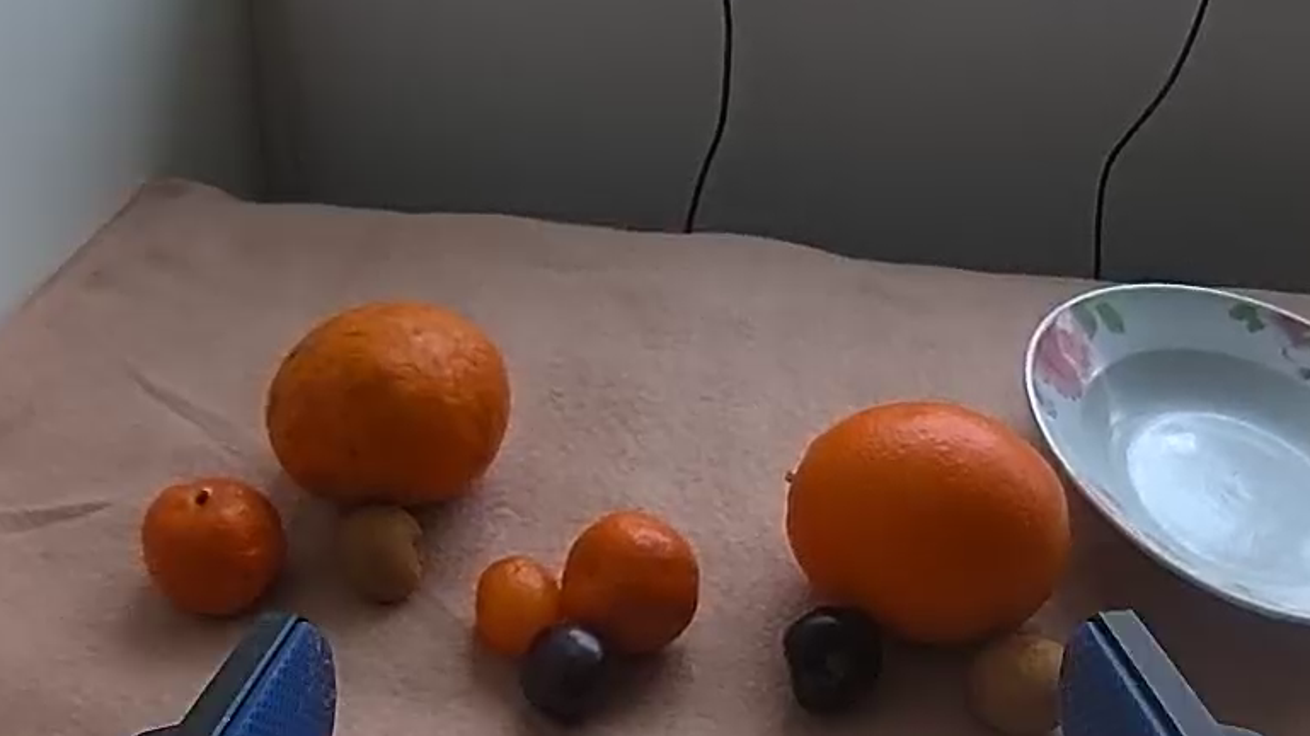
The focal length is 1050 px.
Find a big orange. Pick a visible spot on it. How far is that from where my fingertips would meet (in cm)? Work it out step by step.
Where the fingertips would meet: pixel (695, 612), depth ≈ 13.1 cm
Big orange: pixel (920, 517), depth ≈ 25.1 cm
Ahead = object depth − fingertip depth = 25.1 − 13.1 = 12.0 cm
Right of the fingertips ≈ 5.5 cm
Down from the fingertips ≈ 0.9 cm
Straight-line distance = √(ahead² + right² + down²) = √(12.0² + 5.5² + 0.9²) = 13.2 cm
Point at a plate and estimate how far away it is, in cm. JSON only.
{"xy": [1242, 440], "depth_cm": 35.3}
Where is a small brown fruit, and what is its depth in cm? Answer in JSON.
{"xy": [380, 540], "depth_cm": 27.0}
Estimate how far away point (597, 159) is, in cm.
57.5
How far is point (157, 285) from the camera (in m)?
0.383
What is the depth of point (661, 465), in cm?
33.0
